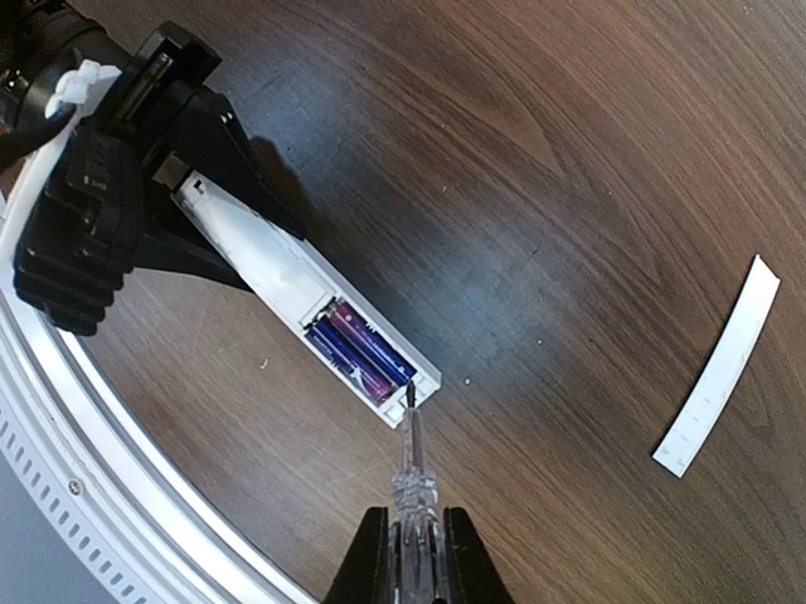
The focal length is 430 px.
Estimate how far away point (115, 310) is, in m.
0.21
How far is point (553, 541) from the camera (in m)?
0.21
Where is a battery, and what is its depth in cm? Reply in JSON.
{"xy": [350, 364], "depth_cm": 17.8}
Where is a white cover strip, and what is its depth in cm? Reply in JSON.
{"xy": [689, 430], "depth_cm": 21.1}
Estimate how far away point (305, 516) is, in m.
0.21
